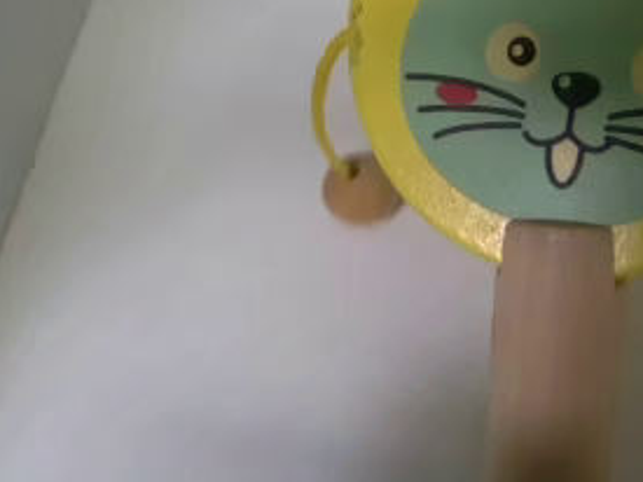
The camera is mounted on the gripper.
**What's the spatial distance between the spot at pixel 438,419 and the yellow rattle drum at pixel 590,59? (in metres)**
around 0.065 m

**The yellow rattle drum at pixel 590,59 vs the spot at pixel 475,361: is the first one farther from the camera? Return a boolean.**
false

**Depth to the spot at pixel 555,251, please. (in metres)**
around 0.077 m

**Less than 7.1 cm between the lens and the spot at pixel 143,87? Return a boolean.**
false

